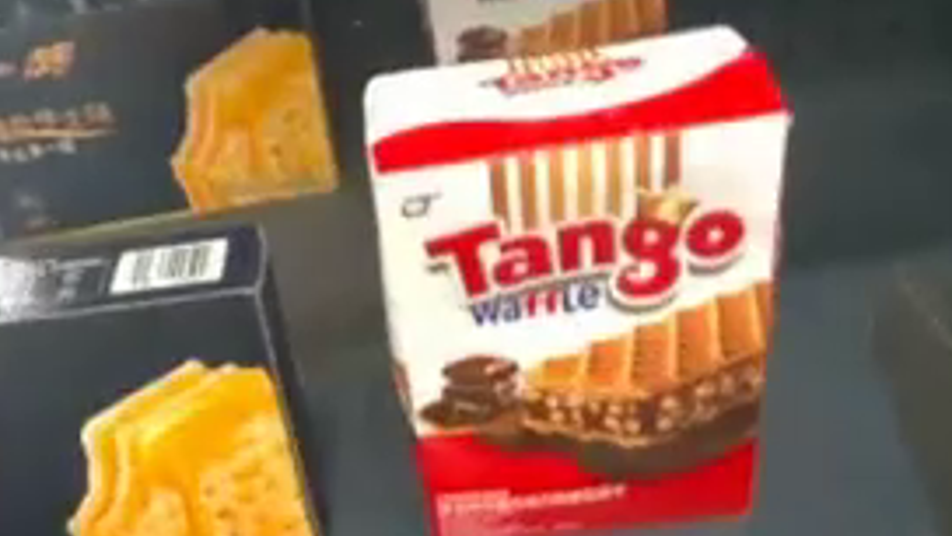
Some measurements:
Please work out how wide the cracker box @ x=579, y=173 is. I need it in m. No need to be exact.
0.10 m or so.
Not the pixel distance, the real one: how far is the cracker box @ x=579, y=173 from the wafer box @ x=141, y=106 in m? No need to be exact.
roughly 0.27 m
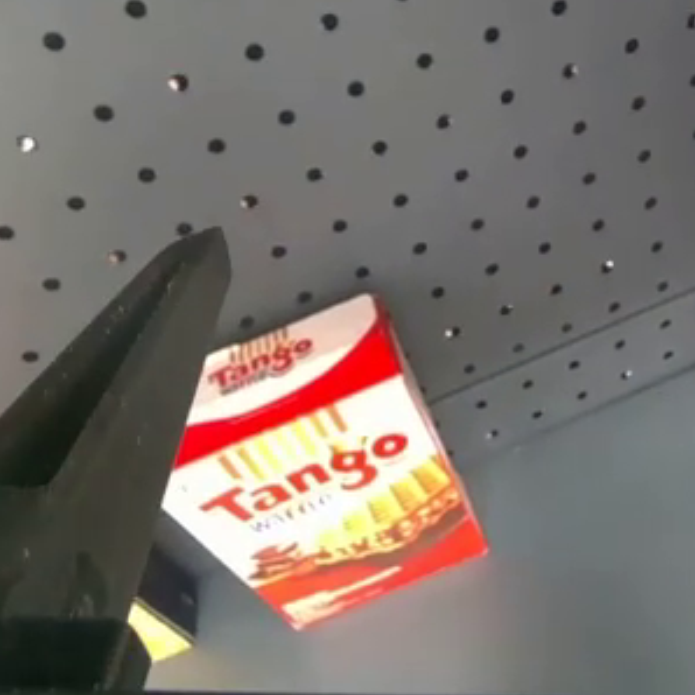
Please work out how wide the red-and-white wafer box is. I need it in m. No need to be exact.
0.10 m or so.
